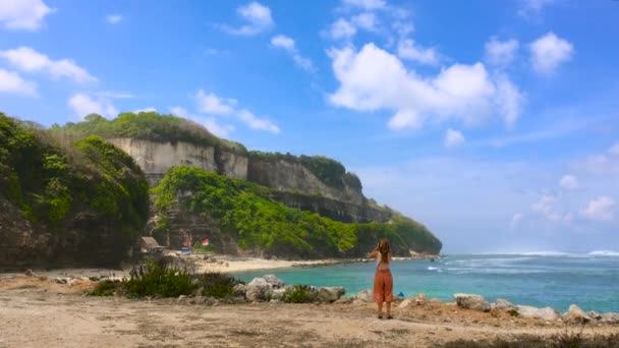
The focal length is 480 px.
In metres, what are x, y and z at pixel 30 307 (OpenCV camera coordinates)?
(-5.98, 2.86, 10.32)

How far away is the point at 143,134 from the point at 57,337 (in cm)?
6726

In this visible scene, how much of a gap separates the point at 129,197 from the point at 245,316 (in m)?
32.2

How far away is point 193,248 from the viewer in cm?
5988

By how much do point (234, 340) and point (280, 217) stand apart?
65.1 metres

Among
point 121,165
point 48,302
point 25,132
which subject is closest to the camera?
point 48,302

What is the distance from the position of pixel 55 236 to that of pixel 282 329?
27.5 m

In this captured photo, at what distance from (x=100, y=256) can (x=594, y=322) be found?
32.3 metres

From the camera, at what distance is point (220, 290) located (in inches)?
510

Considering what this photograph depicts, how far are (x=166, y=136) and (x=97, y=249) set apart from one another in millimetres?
40294

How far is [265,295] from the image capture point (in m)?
12.9

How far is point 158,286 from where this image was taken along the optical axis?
42.9ft

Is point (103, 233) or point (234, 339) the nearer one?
point (234, 339)

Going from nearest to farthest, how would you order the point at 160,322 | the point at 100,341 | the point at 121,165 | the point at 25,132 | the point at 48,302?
the point at 100,341 < the point at 160,322 < the point at 48,302 < the point at 25,132 < the point at 121,165

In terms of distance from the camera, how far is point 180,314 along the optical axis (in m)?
9.59

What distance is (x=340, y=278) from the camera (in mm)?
40281

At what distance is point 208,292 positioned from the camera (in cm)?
1298

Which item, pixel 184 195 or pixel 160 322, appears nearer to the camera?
pixel 160 322

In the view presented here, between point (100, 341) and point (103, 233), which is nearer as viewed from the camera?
point (100, 341)

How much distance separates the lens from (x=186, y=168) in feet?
221

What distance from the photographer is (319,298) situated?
13133 millimetres

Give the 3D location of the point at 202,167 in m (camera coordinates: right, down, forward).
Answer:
(-17.21, -1.06, 77.31)

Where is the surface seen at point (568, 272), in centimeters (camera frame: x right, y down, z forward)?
(2780, 1054, 5178)
